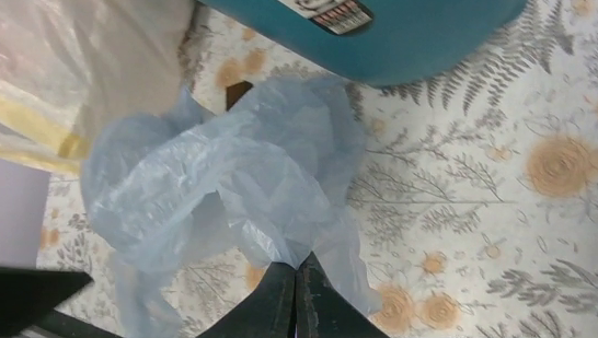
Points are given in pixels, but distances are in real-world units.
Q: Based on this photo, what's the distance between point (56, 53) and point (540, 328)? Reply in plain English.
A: Looks like 0.473 m.
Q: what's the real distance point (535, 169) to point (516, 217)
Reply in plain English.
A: About 0.038 m apart.
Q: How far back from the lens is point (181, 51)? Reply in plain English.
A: 0.624 m or so.
